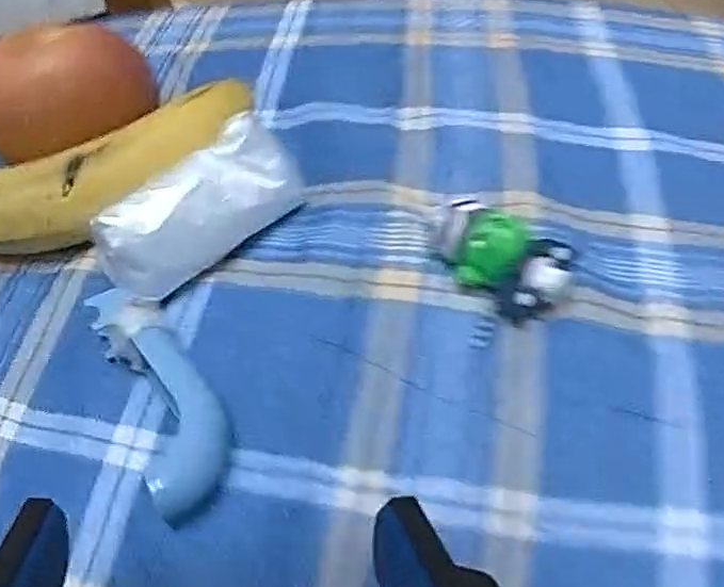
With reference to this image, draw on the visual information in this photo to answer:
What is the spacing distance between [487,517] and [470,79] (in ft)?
0.61

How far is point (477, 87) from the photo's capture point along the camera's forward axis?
0.27 meters

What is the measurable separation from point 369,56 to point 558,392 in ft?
0.60

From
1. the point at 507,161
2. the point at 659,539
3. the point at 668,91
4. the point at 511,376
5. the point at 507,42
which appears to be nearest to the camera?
the point at 659,539

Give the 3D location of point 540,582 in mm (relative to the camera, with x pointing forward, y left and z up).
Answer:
(142, -45, -67)

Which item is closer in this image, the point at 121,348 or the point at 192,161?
the point at 121,348

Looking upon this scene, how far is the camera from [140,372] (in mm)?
188

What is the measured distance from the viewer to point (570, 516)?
152 millimetres

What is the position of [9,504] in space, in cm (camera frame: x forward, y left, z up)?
(16.2, 10.1, -6.1)

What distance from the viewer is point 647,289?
19.3 cm

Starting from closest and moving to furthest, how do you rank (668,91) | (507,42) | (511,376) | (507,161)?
(511,376) < (507,161) < (668,91) < (507,42)

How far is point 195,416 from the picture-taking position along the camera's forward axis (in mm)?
161

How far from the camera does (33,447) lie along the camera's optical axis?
0.571 feet

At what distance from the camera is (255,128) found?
0.697ft

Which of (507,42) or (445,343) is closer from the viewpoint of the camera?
(445,343)

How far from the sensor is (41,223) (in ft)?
0.68

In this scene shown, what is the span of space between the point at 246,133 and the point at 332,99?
0.07m

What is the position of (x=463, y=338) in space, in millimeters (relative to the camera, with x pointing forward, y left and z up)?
(188, -30, -13)

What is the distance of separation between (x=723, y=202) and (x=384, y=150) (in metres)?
0.13

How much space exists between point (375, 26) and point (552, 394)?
21.1cm

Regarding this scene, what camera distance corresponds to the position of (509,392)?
175 mm

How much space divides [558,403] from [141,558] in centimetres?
11.8

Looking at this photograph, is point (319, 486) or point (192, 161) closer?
point (319, 486)
